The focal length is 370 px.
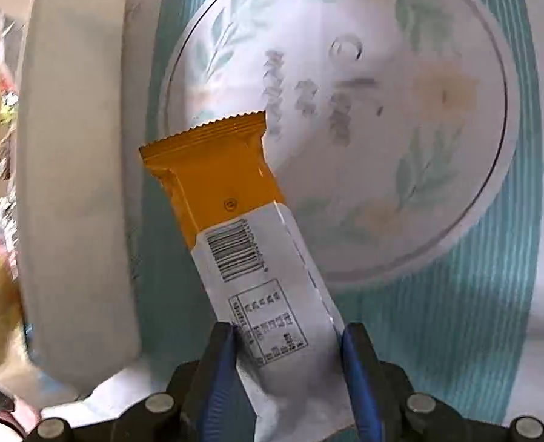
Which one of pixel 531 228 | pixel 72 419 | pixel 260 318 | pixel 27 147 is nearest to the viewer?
pixel 260 318

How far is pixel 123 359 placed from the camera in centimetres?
21.3

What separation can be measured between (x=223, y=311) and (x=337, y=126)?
11.1 centimetres

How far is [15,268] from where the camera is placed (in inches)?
7.52

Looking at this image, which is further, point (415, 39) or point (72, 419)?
point (72, 419)

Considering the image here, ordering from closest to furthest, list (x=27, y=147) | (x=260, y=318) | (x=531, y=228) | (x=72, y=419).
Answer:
(x=260, y=318)
(x=531, y=228)
(x=27, y=147)
(x=72, y=419)

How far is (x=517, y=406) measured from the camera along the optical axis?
0.142m

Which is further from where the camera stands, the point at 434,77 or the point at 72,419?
the point at 72,419

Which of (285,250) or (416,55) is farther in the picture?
(416,55)

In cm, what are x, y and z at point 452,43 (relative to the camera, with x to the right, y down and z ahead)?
(8.7, -8.8, 15.1)

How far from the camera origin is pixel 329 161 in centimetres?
18.0

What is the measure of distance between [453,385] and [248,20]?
231 mm

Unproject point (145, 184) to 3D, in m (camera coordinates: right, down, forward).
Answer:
(-0.082, -0.024, 0.232)

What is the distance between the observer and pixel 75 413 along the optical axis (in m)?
0.294

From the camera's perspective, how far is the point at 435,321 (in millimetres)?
161

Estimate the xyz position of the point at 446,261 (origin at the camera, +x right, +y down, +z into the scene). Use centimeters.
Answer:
(8.1, 1.8, 15.9)

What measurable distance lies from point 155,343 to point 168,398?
17.4cm

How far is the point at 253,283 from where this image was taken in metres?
0.113

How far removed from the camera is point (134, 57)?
0.769ft

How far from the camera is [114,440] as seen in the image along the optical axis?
0.200 ft

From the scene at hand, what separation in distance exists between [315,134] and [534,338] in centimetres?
15.1

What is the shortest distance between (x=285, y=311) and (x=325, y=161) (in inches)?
3.69

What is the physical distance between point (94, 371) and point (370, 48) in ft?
0.769
